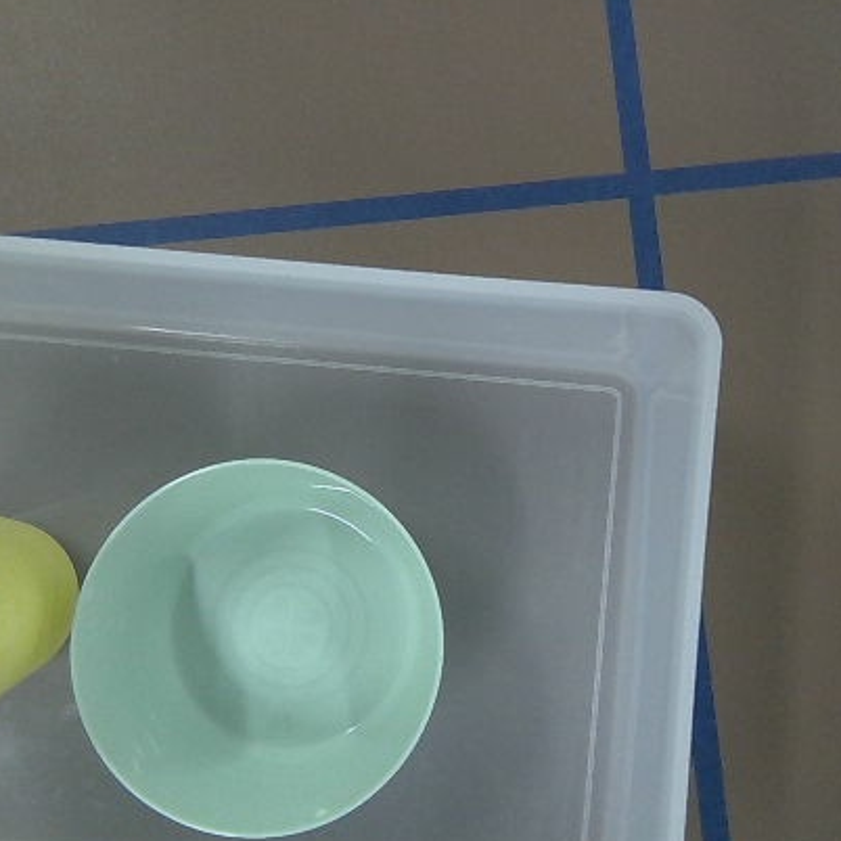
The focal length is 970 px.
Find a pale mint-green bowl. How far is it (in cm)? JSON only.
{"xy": [258, 632], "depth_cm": 35.9}
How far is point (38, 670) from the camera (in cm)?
35.9
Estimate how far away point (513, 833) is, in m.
0.351
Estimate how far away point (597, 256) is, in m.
0.372
